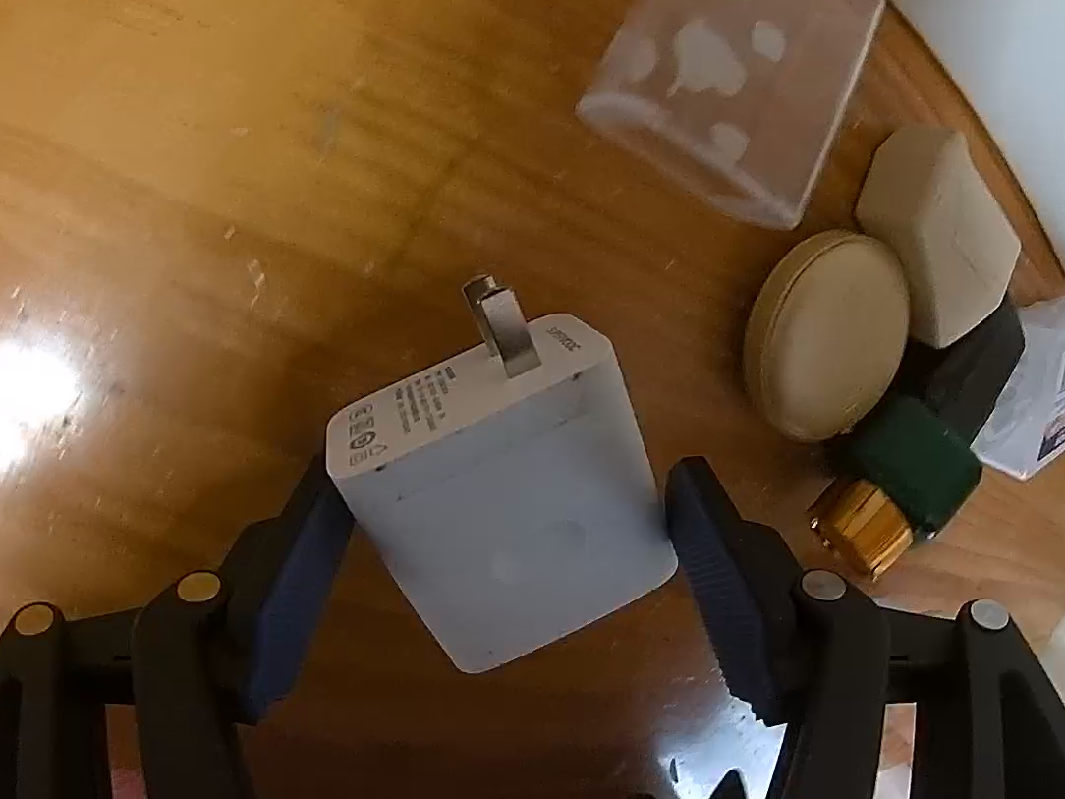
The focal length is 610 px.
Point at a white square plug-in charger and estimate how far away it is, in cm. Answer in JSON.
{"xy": [501, 485], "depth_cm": 9.5}
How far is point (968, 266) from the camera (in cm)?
12.6
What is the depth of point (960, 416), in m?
0.137
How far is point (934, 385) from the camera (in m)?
0.136
